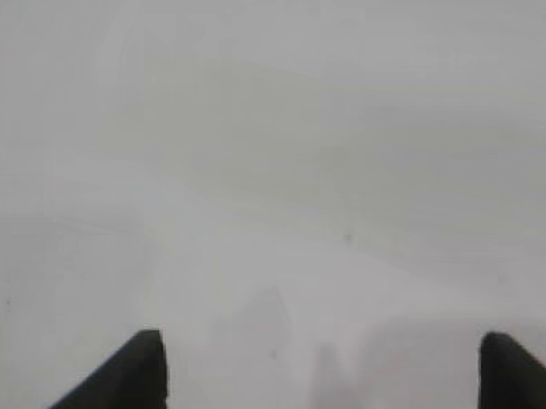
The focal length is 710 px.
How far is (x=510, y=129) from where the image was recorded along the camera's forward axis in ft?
0.855

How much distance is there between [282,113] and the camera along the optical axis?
289mm

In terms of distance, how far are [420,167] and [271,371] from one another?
9.3 centimetres

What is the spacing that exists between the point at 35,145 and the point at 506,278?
204mm

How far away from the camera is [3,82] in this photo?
333mm

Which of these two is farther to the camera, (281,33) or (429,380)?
(281,33)

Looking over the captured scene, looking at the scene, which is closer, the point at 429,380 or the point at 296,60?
the point at 429,380

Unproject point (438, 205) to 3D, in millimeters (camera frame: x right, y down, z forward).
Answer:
(61, 0, 258)

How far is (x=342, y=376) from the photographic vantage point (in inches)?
9.67

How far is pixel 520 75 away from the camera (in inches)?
10.52

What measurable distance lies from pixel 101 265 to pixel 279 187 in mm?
77

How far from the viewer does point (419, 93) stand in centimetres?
27.6

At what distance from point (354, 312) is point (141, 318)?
8.2 centimetres

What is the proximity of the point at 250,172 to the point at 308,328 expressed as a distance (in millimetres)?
68

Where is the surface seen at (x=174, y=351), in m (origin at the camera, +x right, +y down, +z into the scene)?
(-0.036, 0.054, 0.265)

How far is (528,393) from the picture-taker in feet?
0.314

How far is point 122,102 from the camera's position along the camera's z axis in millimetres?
312

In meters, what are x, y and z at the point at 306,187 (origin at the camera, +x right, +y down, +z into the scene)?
(0.013, -0.007, 0.274)

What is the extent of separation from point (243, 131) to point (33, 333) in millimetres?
113

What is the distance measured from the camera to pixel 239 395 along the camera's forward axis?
25.3cm
